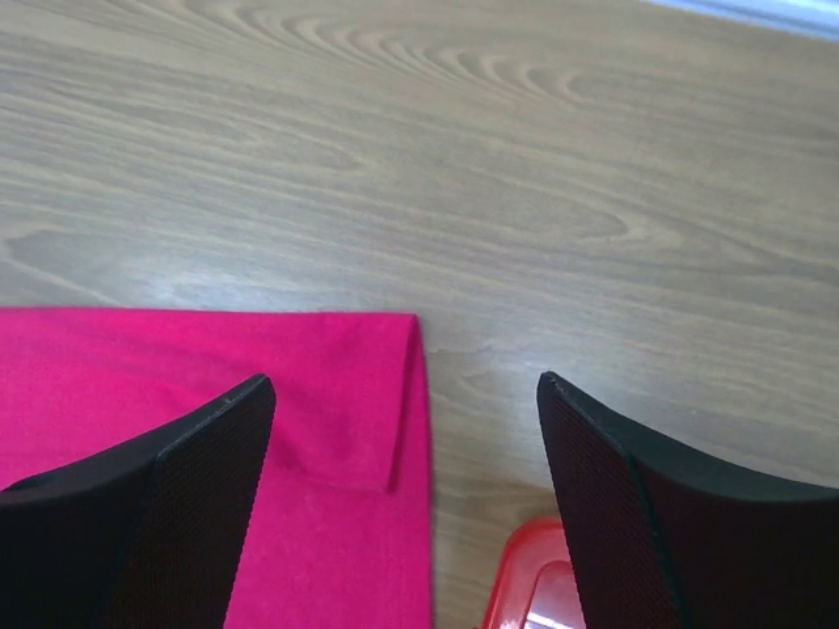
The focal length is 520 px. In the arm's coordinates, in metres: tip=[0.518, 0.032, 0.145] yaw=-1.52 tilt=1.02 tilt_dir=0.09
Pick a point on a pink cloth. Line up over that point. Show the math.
Pink cloth: at (336, 556)
Going straight down, the gripper lands at: (426, 390)
Gap right in the image ≈ -0.048 m
Gap up in the image ≈ -0.086 m
Image right, in the arm's axes = (cos(yaw), sin(yaw)) = (cos(-1.52), sin(-1.52)) = (0.051, -0.999)
Image up, in the arm's axes = (-sin(yaw), cos(yaw)) = (0.999, 0.051)
Move = gap right · image right + gap up · image up = -0.048 · (0.051, -0.999) + (-0.086) · (0.999, 0.051) = (-0.088, 0.044) m
Goal = tip + move = (0.518, 0.032) + (-0.088, 0.044) = (0.430, 0.076) m
Distance to move = √((-0.088)² + 0.044²) = 0.098 m
Lined up to begin with (within 0.02 m)? 0.098 ≥ 0.02, so no
